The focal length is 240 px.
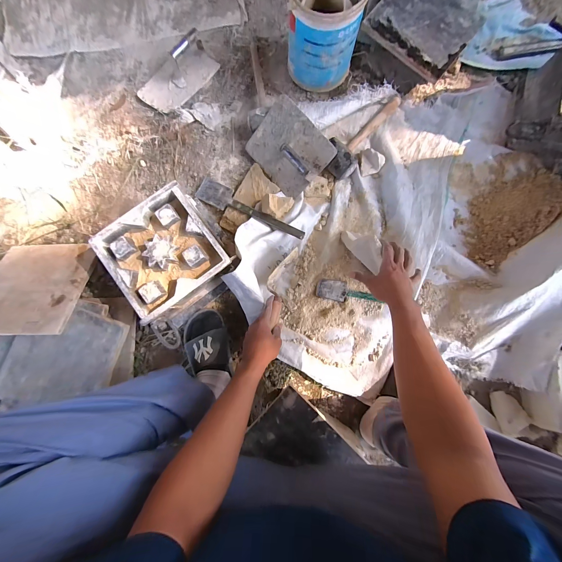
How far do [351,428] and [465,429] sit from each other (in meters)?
0.36

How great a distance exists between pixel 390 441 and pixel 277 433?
0.23 meters

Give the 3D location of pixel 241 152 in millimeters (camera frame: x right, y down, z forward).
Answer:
(-113, -368, 690)

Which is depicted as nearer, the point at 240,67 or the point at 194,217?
the point at 194,217

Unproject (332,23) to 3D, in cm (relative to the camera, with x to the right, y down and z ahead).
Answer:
(11.4, -57.2, 53.4)

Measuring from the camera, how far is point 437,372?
0.35 metres

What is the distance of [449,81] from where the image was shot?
68.9 cm

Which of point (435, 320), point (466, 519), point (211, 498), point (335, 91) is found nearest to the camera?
point (466, 519)

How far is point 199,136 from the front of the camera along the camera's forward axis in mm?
691

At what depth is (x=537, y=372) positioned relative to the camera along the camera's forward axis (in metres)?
0.57

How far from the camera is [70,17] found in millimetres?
753

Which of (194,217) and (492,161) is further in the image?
(492,161)

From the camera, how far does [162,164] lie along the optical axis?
68.4 centimetres

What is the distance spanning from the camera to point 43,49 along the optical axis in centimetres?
73.8

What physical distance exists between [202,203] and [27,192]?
0.50m

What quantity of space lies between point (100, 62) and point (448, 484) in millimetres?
1248

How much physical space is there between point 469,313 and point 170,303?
0.71 meters

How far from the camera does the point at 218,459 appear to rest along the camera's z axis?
1.117 ft

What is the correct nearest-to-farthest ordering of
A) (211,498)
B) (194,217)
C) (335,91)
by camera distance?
(211,498) → (194,217) → (335,91)

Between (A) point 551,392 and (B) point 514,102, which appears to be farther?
(B) point 514,102

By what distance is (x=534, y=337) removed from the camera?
580mm

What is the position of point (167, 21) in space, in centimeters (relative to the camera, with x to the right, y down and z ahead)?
(-35.0, -80.3, 74.3)

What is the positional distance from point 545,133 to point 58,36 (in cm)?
140.2
